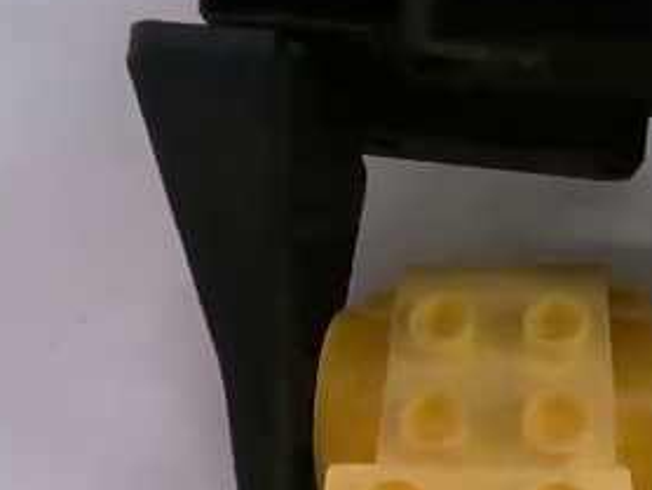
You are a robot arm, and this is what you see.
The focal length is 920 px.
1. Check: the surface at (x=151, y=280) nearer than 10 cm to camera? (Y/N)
N
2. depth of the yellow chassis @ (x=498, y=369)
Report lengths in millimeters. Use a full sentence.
The camera is separated from the yellow chassis @ (x=498, y=369) by 108 mm.
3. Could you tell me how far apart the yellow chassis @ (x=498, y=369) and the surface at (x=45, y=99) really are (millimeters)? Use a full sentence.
The direct distance between the yellow chassis @ (x=498, y=369) and the surface at (x=45, y=99) works out to 170 mm.
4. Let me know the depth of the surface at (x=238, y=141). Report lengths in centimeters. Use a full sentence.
In camera coordinates, the surface at (x=238, y=141) has a depth of 11.6 cm.
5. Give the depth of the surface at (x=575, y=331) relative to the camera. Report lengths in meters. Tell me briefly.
The surface at (x=575, y=331) sits 0.110 m from the camera.
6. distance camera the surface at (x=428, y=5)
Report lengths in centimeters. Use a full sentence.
Seen from the camera, the surface at (x=428, y=5) lies at a depth of 10.9 cm.
